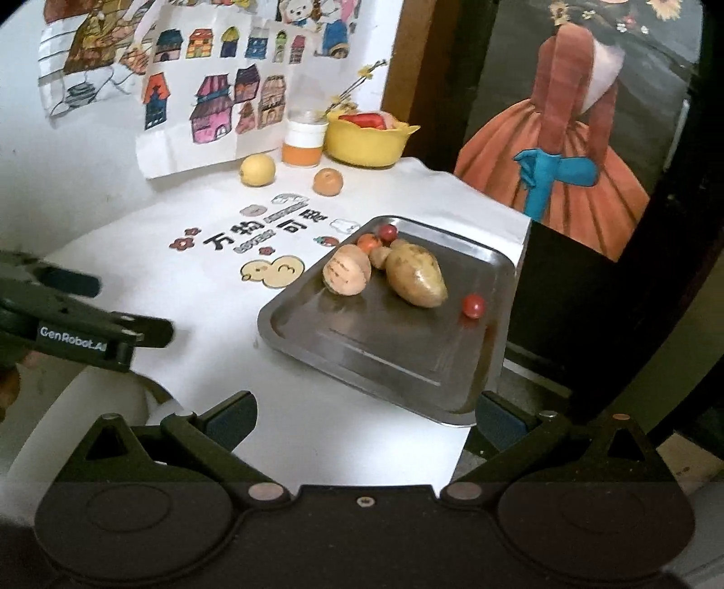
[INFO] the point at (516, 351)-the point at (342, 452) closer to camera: The point at (342, 452)
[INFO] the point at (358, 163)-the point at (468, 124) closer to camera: The point at (358, 163)
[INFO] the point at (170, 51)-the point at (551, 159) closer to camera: The point at (170, 51)
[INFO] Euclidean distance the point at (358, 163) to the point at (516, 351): 36 inches
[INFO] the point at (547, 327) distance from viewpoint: 42 inches
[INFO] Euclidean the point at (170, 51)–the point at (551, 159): 37 inches
